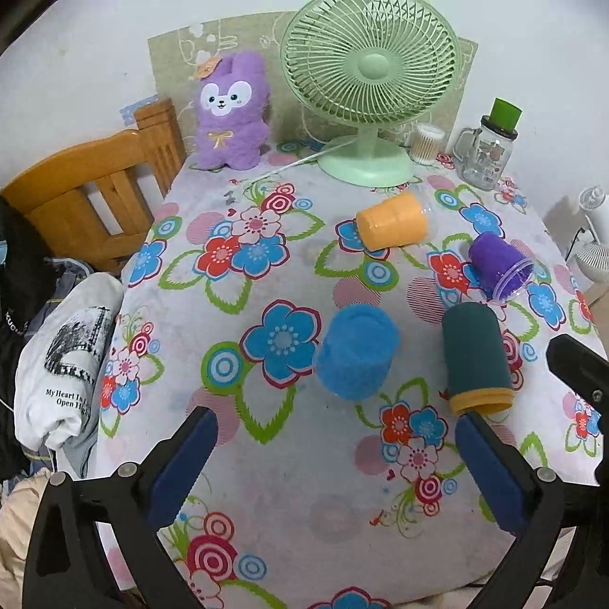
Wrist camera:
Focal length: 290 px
### Select true or false: the orange cup seen at (395, 223) is to the left of the purple cup seen at (504, 269).
a. false b. true
b.

### Explaining to a person looking back at the camera: is the orange cup seen at (395, 223) on their right or left relative to the green lid seen at (504, 115)?
a. right b. left
a.

### Would it be accurate to say the orange cup seen at (395, 223) is farther from the camera than the blue cup seen at (356, 354)?
a. no b. yes
b.

### Taking x as the pixel column, increasing rightward, which object would argmin over x return: the blue cup seen at (356, 354) or the purple cup seen at (504, 269)?
a. the purple cup b. the blue cup
b.

### If the blue cup seen at (356, 354) were in the middle of the frame, which direction, right or left, would the camera turn to put the green lid seen at (504, 115) there instead?
a. left b. right
b.

